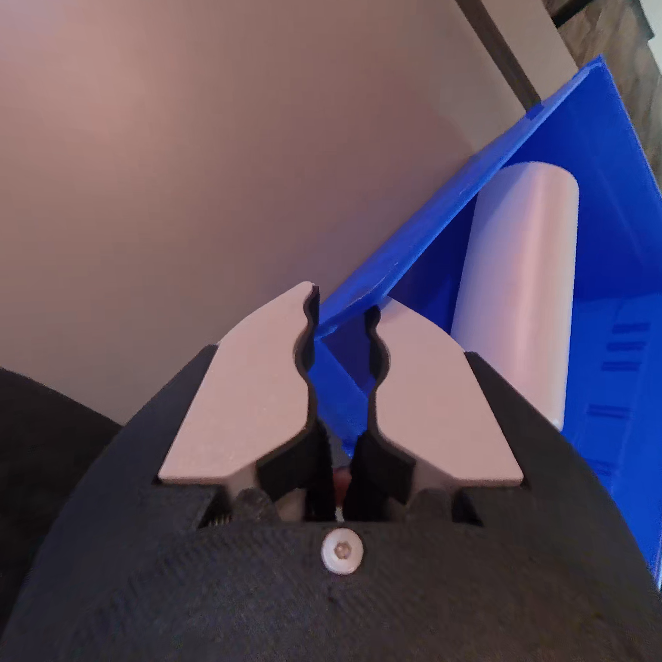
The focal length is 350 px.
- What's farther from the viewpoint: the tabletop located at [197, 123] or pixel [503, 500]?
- The tabletop located at [197, 123].
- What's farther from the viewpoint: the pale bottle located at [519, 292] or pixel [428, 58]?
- Pixel [428, 58].
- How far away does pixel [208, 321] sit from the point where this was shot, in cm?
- 17.6 centimeters.
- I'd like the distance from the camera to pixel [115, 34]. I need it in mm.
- 165 millimeters.
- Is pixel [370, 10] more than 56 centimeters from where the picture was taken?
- No.
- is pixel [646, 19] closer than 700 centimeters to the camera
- Yes.
